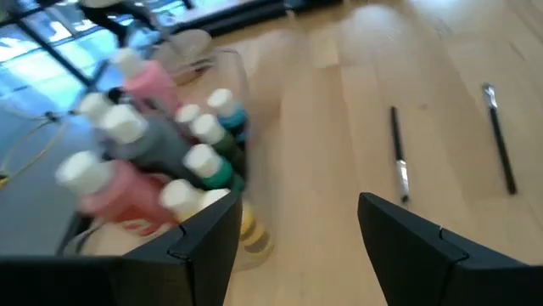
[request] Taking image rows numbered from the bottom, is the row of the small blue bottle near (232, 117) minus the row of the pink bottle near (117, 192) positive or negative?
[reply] Positive
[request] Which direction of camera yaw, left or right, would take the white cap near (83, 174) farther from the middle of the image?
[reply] Right
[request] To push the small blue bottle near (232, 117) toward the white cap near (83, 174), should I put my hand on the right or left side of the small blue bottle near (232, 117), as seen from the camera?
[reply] Right
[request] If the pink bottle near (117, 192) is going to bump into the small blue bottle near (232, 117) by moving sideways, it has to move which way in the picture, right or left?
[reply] Right
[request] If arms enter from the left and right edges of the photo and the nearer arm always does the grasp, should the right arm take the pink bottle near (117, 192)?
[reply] No
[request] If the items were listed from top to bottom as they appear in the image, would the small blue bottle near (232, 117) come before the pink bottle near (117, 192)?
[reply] Yes
